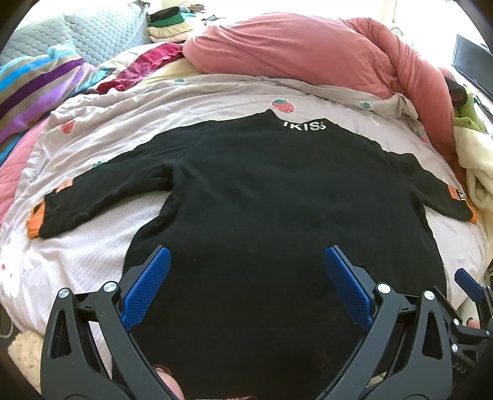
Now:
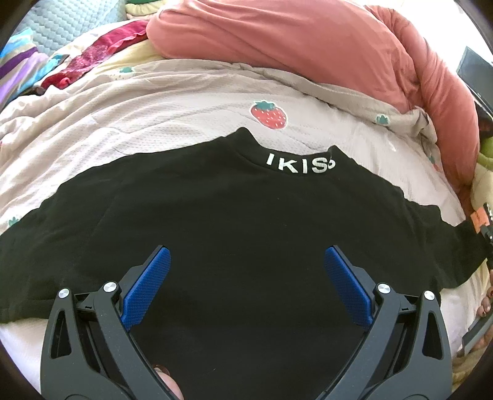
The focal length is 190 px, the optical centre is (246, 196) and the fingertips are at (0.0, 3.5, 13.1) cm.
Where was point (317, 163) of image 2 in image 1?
[312, 125]
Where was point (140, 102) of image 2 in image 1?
[200, 99]
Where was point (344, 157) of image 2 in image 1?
[331, 123]
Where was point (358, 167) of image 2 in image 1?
[341, 128]
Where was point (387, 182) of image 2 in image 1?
[365, 138]
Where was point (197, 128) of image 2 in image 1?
[241, 112]
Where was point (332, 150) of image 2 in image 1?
[323, 120]
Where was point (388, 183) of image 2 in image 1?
[366, 138]
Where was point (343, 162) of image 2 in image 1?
[330, 125]
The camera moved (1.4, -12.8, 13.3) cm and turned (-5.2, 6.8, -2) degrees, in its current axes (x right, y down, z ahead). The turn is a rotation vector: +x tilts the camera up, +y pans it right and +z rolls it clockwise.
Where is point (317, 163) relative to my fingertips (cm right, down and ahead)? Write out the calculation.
Same point in image 1: (312, 125)
Lens distortion: too large to triangulate
Depth by eye ≈ 20.6 cm
Right of the camera ≈ 8.1 cm
Down from the camera ≈ -3.8 cm
From the fingertips = (right, down, depth) − fingertips = (8.1, -3.8, 20.6) − (0.0, 3.5, 13.1) = (8.1, -7.3, 7.5) cm
Between the fingers? no
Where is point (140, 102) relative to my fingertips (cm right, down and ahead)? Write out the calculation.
Same point in image 1: (200, 99)
Lens distortion: too large to triangulate
Depth by eye ≈ 23.4 cm
Right of the camera ≈ -16.3 cm
Down from the camera ≈ -14.5 cm
From the fingertips = (right, down, depth) − fingertips = (-16.3, -14.5, 23.4) − (0.0, 3.5, 13.1) = (-16.3, -18.0, 10.3) cm
Between the fingers? no
